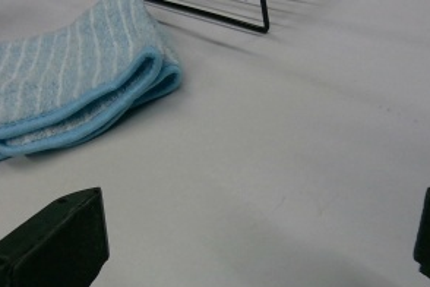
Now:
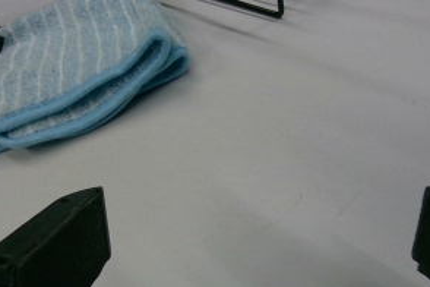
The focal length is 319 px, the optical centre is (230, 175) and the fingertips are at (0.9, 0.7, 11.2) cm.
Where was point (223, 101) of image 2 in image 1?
[212, 114]
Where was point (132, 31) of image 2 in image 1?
[130, 48]
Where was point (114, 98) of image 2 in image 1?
[108, 111]
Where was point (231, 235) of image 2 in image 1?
[219, 236]
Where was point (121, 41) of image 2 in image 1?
[119, 57]
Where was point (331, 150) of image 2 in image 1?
[314, 155]
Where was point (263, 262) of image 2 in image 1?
[250, 261]
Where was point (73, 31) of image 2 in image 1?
[76, 45]
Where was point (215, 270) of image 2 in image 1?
[205, 269]
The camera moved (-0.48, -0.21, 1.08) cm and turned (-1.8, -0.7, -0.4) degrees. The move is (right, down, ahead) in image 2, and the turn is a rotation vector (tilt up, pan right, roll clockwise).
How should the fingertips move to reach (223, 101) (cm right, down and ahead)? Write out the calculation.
Match in image 1: (212, 114)
Lens distortion: small
Without the rotation = (212, 114) rotated by (1.8, 0.7, 0.4) degrees = (216, 103)
Disparity in x = 216 − 223 = -7 px, too small to triangulate
Depth by eye ≈ 19.6 cm
Right of the camera = (x − centre x) × depth / focal length = (223 − 230) × 19.6 / 319 = -0.4 cm
Down from the camera = (y − centre y) × depth / focal length = (101 − 175) × 19.6 / 319 = -4.5 cm
From the fingertips = (right, down, depth) − fingertips = (-0.4, -4.5, 19.6) − (0.9, 0.7, 11.2) = (-1.3, -5.2, 8.4) cm
Would closing now pinch that exact spot? no
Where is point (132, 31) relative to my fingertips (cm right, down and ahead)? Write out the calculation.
Match in image 1: (130, 48)
Lens distortion: small
Without the rotation = (130, 48) rotated by (1.8, 0.7, 0.4) degrees = (134, 36)
Disparity in y = 36 − 31 = 5 px, too small to triangulate
Depth by eye ≈ 21.7 cm
Right of the camera = (x − centre x) × depth / focal length = (132 − 230) × 21.7 / 319 = -6.7 cm
Down from the camera = (y − centre y) × depth / focal length = (31 − 175) × 21.7 / 319 = -9.8 cm
From the fingertips = (right, down, depth) − fingertips = (-6.7, -9.8, 21.7) − (0.9, 0.7, 11.2) = (-7.6, -10.5, 10.5) cm
Would closing now pinch that exact spot? no
